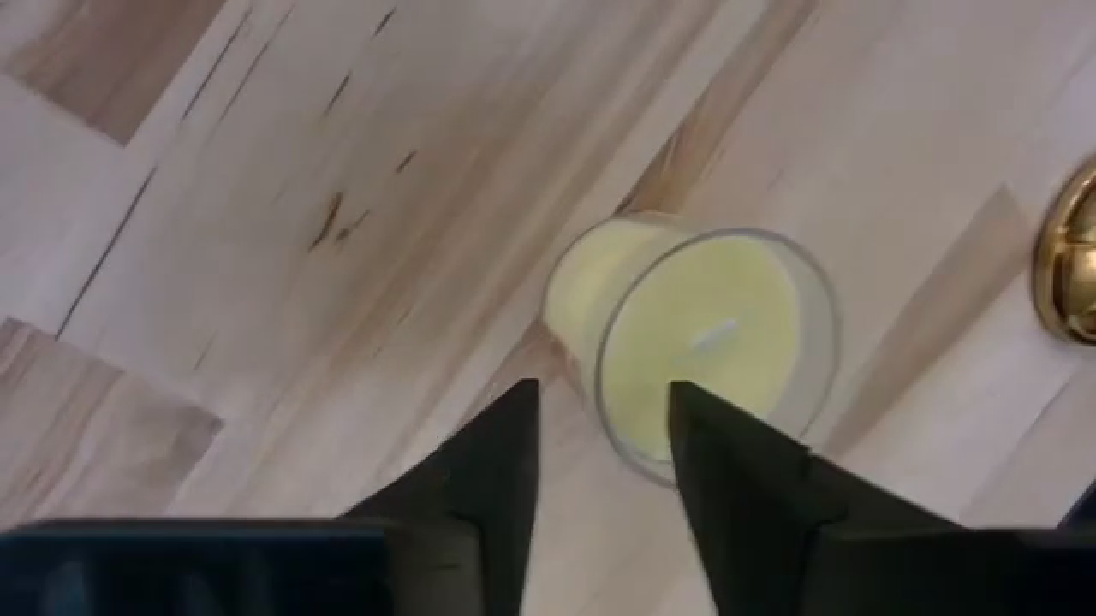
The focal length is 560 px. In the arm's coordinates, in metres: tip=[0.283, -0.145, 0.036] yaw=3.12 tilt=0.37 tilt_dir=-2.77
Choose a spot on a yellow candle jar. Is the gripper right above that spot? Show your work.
Yellow candle jar: at (696, 343)
Spot straight below the gripper: (603, 409)
Gap right in the picture: about 0.016 m
Gap up in the picture: about 0.014 m
Picture right, in the arm's axes = (cos(yaw), sin(yaw)) = (cos(3.12), sin(3.12)) = (-1.000, 0.022)
Picture up, in the arm's axes = (-sin(yaw), cos(yaw)) = (-0.022, -1.000)
Move = gap right * picture right + gap up * picture up = 0.016 * (-1.000, 0.022) + 0.014 * (-0.022, -1.000) = (-0.016, -0.014) m
Target = tip + move = (0.283, -0.145) + (-0.016, -0.014) = (0.267, -0.159) m
Length of the move = sqrt((-0.016)^2 + (-0.014)^2) = 0.021 m
Lined up (within 0.02 m)? 0.021 >= 0.02, so no
